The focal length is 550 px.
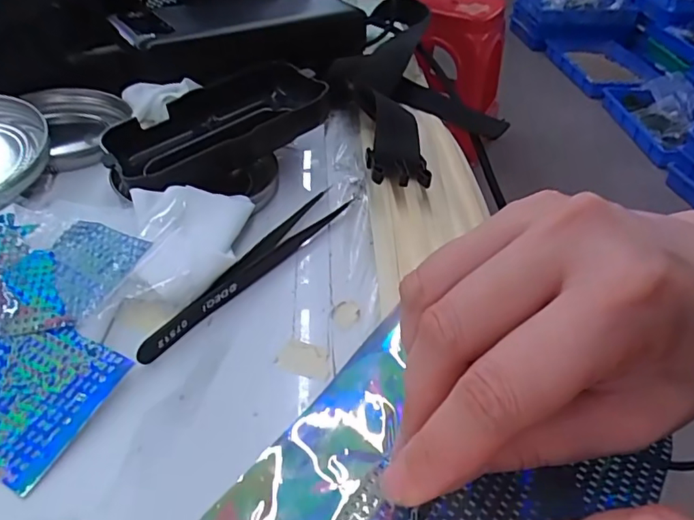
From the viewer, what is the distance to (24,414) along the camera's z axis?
0.172 metres

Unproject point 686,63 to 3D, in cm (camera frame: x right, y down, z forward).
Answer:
(149.4, -86.5, 237.4)

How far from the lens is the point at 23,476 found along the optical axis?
0.160 metres

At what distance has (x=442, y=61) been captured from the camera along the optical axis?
174.6 centimetres

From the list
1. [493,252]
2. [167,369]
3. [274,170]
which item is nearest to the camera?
[493,252]

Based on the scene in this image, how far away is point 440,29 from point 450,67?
236 mm

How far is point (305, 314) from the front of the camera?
0.709 feet

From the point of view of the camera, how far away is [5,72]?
1.034 ft

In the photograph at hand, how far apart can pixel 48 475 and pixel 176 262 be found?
0.081 meters

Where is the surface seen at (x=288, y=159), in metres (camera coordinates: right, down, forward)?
(-0.032, -0.055, 0.298)

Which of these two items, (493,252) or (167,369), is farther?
(167,369)

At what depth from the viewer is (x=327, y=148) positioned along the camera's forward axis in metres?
0.320

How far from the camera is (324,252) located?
24.5 cm

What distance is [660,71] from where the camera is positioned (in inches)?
96.11

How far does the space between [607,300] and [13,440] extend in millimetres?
172

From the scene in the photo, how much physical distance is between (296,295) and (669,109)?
2.465 m

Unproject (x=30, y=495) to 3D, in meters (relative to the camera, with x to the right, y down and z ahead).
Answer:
(-0.090, 0.067, 0.156)

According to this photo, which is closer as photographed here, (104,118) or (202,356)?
(202,356)

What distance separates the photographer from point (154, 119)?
1.017 feet

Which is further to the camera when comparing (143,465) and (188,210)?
(188,210)

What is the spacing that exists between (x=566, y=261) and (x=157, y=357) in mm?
140

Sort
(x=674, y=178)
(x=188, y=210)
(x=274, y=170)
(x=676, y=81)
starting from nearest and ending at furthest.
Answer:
(x=188, y=210), (x=274, y=170), (x=674, y=178), (x=676, y=81)

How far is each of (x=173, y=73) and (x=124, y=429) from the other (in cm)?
21.1
